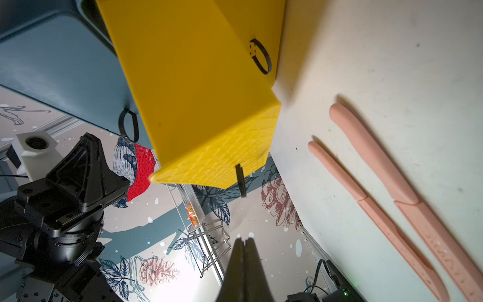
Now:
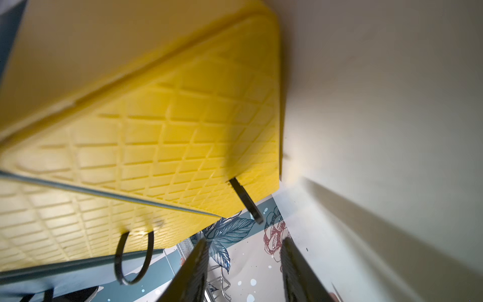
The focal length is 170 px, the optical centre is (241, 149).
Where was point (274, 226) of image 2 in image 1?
[270, 183]
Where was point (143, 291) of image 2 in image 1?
[148, 243]
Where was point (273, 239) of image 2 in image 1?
[270, 195]
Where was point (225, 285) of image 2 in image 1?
[225, 237]
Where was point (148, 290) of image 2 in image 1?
[154, 241]
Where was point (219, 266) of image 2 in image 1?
[220, 219]
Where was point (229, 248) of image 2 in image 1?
[229, 203]
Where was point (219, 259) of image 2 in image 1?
[219, 213]
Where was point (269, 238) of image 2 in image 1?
[266, 194]
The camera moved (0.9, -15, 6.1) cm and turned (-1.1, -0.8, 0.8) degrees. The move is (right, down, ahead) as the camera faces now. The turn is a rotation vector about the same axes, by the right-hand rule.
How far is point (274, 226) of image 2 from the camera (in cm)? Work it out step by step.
Same point in image 1: (270, 183)
Lens distortion: small, but non-square pixels can throw off triangulation
Estimated depth ≈ 61.6 cm
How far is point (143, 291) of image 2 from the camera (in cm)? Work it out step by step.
Same point in image 1: (148, 243)
Lens distortion: small, but non-square pixels can throw off triangulation
Estimated depth ≈ 63.0 cm
